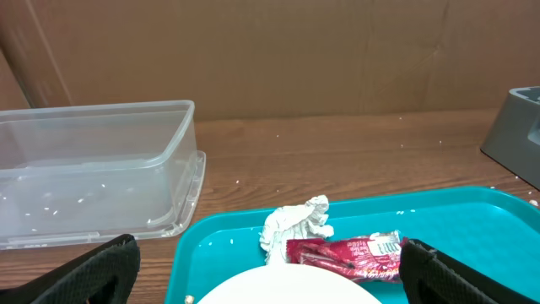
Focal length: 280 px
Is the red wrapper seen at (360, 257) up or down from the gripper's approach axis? down
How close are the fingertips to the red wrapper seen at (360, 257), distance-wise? about 21.4 cm
